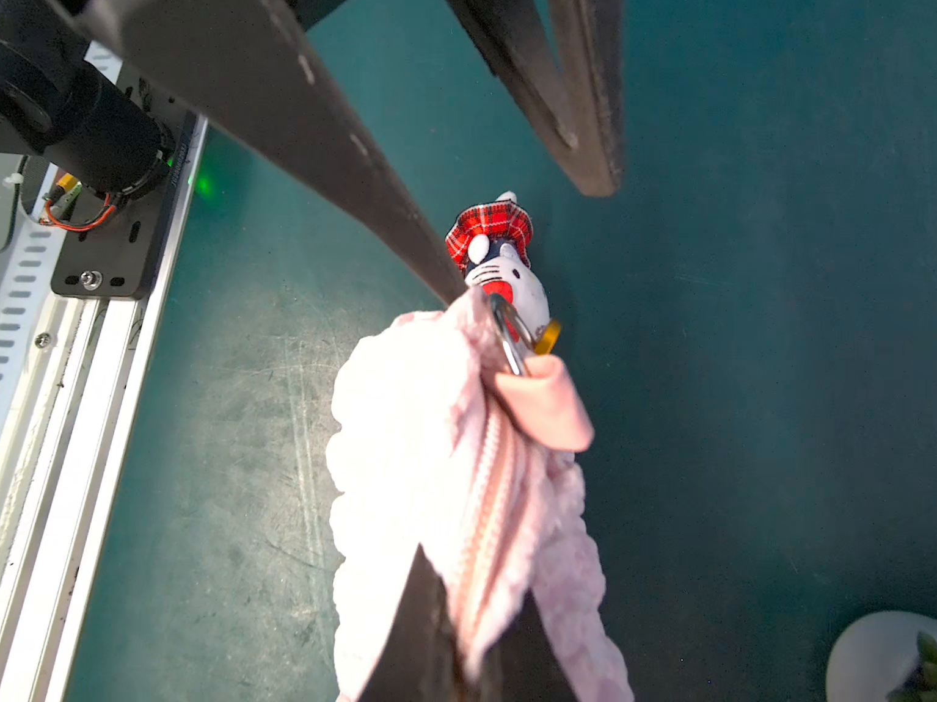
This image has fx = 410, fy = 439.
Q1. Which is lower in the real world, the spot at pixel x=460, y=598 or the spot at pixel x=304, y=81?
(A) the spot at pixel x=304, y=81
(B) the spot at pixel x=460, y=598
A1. (B) the spot at pixel x=460, y=598

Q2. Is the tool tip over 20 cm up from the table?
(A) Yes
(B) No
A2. (B) No

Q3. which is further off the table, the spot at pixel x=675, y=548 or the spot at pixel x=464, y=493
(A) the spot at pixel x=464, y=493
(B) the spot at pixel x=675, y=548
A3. (A) the spot at pixel x=464, y=493

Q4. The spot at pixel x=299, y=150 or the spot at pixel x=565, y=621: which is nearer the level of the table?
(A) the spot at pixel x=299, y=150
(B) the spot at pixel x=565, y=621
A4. (B) the spot at pixel x=565, y=621

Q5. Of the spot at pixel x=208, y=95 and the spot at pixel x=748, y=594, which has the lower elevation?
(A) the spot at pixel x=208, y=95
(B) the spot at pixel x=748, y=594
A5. (B) the spot at pixel x=748, y=594

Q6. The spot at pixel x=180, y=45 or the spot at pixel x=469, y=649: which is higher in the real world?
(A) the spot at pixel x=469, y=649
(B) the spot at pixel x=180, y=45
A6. (B) the spot at pixel x=180, y=45

